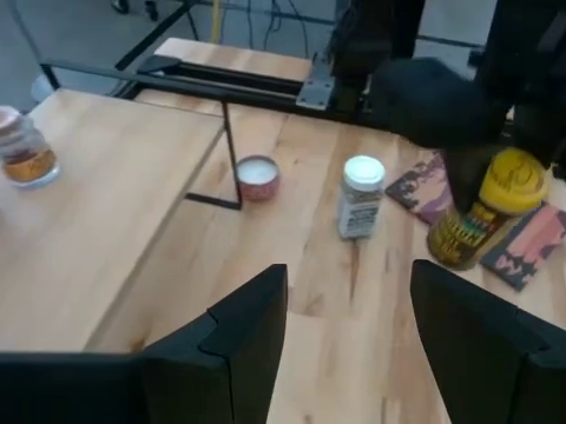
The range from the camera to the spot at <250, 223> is 50.8 cm.
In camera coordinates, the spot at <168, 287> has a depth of 45.0 cm.
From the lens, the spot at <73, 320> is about 27.1 cm away.
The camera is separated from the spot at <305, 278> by 45.4 cm.
